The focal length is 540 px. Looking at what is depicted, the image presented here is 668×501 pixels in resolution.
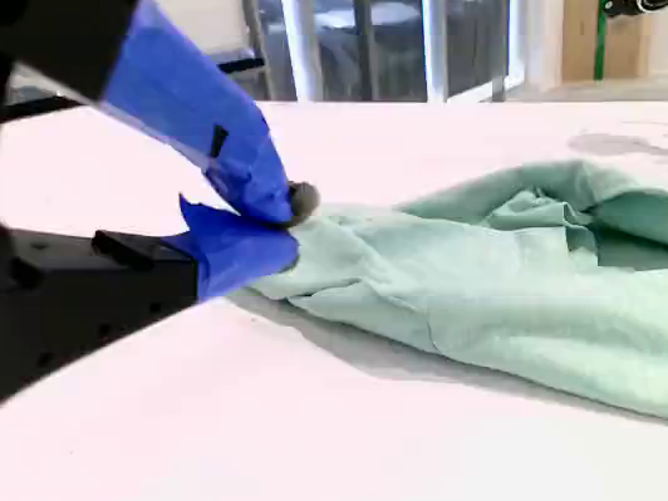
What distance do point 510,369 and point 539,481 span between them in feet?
0.150

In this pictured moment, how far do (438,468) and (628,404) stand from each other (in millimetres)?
63

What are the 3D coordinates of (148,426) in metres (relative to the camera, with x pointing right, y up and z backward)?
(-0.061, -0.064, -0.184)

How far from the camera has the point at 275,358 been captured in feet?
0.701

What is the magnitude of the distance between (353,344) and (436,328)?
0.037 meters

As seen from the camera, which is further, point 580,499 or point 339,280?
point 339,280

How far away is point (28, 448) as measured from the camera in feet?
0.593

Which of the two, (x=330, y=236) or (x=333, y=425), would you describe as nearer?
(x=333, y=425)

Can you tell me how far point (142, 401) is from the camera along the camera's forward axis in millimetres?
198

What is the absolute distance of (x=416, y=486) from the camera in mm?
146

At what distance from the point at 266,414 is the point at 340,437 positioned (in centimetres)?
2.9

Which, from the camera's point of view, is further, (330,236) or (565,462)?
(330,236)

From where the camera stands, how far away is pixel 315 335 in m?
0.226

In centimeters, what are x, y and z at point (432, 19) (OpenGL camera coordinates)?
(47.2, 121.7, -258.6)

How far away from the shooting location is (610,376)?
0.555ft

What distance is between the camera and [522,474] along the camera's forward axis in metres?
0.146

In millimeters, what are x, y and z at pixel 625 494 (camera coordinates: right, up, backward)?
(73, -67, -137)

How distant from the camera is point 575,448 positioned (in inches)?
6.03

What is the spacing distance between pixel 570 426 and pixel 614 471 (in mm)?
19

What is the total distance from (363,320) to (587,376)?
0.082 meters

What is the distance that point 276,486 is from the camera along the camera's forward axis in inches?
5.98
